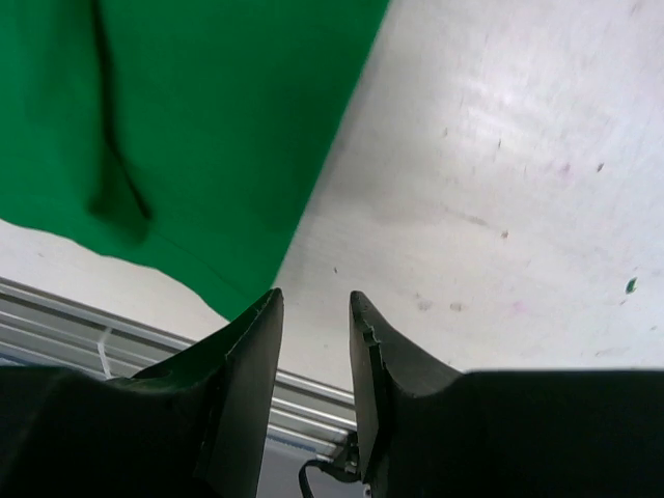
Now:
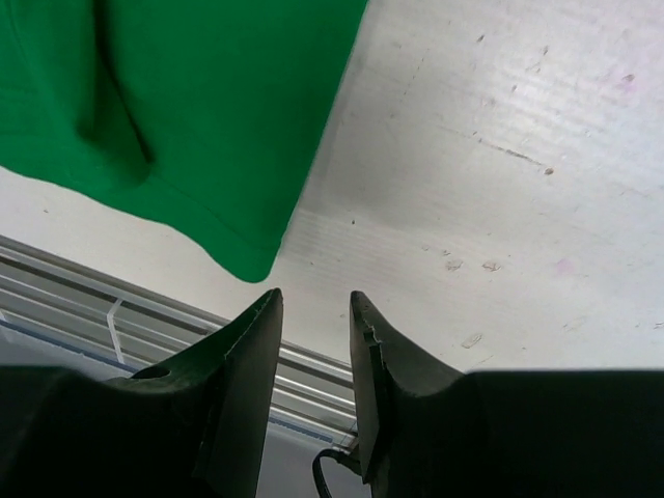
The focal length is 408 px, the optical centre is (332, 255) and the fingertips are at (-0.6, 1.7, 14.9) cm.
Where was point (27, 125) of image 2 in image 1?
[30, 188]
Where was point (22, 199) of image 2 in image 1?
[17, 244]
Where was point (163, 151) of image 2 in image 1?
[160, 210]
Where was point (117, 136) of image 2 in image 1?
[119, 201]
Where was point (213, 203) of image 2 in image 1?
[204, 255]
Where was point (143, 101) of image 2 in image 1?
[143, 169]
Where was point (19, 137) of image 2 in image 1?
[21, 198]
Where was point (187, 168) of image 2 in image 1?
[182, 225]
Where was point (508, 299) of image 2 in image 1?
[473, 332]
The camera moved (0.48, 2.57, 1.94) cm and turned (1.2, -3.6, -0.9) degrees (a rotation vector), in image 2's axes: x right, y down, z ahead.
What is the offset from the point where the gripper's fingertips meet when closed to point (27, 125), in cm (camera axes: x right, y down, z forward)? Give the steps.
Match in image 1: (30, 188)
Lens distortion: small
With the camera's turn undone = (30, 188) rotated by (-1.2, 3.6, 0.9) degrees = (70, 195)
Shift in y = 195 - 125 = 70 px
Pixels from centre = 195 - 255 = -60 px
Depth = (focal length · move down - pixels from centre · move ahead) / shift = (408 · 2.57 - (-60) · 1.94) / 70 = (1048.56 - (-116.4)) / 70 = 1164.96 / 70 = 16.6 cm
Right of the camera ≈ -12.6 cm
Down from the camera ≈ -5.4 cm
Offset = (right, down, depth) - fingertips = (-12.6, -5.4, 16.6) - (-0.6, 1.7, 14.9) = (-12.0, -7.1, 1.7) cm
Is that point where the fingertips would close? no
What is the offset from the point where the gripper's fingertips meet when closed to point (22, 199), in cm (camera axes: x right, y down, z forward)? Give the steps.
Match in image 1: (17, 244)
Lens distortion: small
With the camera's turn undone = (17, 244) rotated by (-1.2, 3.6, 0.9) degrees = (56, 248)
Shift in y = 248 - 199 = 49 px
Pixels from centre = 248 - 255 = -7 px
Depth = (focal length · move down - pixels from centre · move ahead) / shift = (408 · 2.57 - (-7) · 1.94) / 49 = (1048.56 - (-13.58)) / 49 = 1062.14 / 49 = 21.7 cm
Right of the camera ≈ -16.8 cm
Down from the camera ≈ -3.0 cm
Offset = (right, down, depth) - fingertips = (-16.8, -3.0, 21.7) - (-0.6, 1.7, 14.9) = (-16.2, -4.7, 6.8) cm
Is that point where the fingertips would close? no
